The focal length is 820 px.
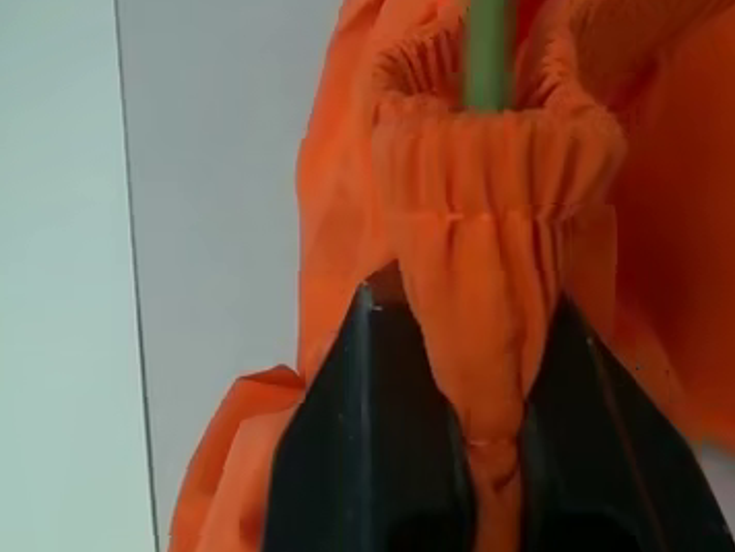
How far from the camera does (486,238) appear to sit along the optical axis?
0.064 metres

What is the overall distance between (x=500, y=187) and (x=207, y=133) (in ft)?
1.158

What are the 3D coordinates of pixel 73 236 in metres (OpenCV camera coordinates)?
(-0.156, -0.021, 0.431)

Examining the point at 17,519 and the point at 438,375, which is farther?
the point at 17,519

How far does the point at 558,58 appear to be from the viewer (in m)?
0.072

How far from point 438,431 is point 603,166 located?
0.081 feet

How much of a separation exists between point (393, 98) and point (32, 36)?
54.2cm

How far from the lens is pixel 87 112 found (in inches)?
18.46

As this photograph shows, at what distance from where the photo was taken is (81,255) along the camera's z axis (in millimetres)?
420

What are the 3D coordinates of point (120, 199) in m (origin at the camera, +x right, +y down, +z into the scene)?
(-0.127, -0.039, 0.419)

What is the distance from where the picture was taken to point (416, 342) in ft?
0.230

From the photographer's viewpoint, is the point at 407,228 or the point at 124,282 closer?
the point at 407,228

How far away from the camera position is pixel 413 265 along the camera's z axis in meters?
0.066

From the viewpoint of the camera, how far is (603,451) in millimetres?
63

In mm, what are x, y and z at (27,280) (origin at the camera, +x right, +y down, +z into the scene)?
(-184, 2, 440)

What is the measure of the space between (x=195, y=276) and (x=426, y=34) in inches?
11.75

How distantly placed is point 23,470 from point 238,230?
0.153 metres

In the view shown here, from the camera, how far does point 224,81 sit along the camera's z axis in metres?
0.408

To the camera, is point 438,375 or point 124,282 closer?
point 438,375

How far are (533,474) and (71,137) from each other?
1.499ft

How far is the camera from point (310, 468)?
6.2cm
